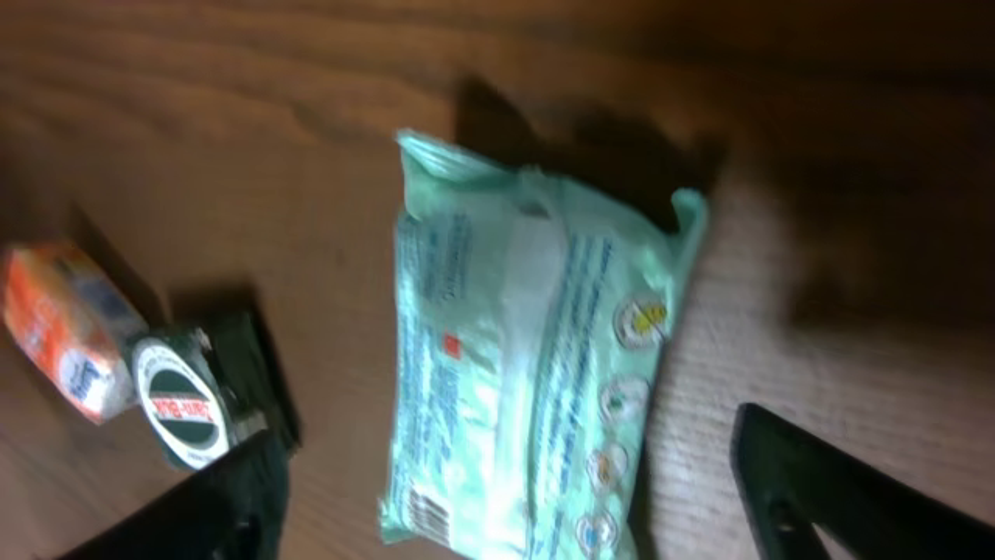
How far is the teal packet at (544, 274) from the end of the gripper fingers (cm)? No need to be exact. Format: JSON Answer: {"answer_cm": 4}
